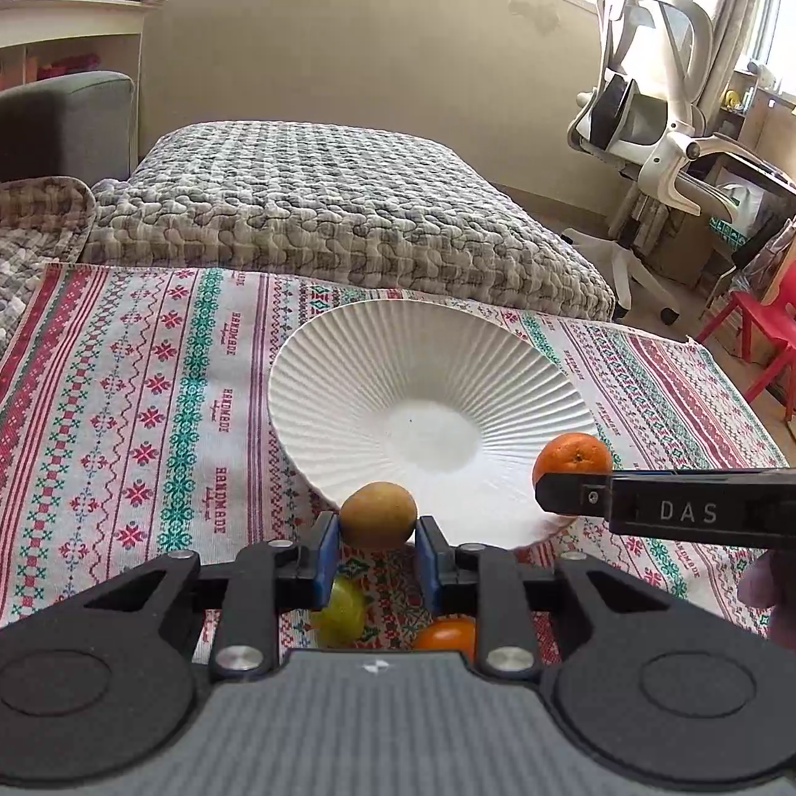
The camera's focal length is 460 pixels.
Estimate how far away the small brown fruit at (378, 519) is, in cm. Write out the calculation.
Actual size: about 2.3 cm
Edge pixels: (378, 482), (378, 550)
Apparent size = 550 - 482 = 68 px
Depth = focal length * actual size / apparent size = 460 * 2.3 / 68 = 15.6 cm
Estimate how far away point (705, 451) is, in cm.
36.8
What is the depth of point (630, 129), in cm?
96.7
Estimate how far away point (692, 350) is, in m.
0.516
